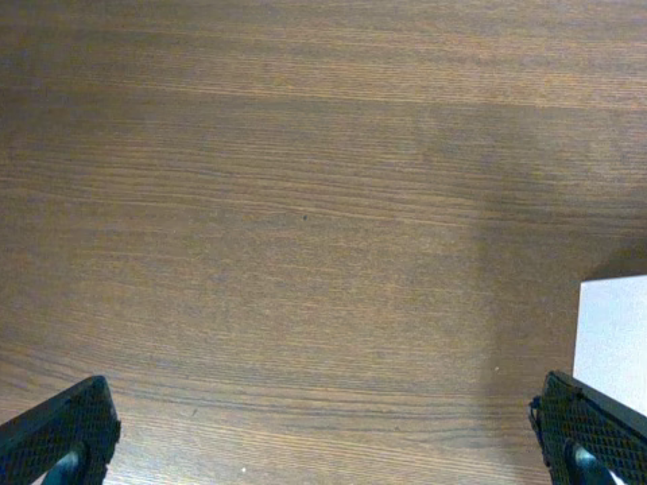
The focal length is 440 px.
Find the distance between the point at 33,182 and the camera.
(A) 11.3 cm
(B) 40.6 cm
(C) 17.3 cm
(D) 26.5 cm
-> B
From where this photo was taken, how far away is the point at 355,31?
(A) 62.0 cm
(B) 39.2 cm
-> B
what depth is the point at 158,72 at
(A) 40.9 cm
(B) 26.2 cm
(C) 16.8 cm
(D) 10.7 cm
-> A
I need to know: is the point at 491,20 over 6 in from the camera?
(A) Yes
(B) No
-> A
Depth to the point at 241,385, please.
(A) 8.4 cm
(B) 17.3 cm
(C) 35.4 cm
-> C
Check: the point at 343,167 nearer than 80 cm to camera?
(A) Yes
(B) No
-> A
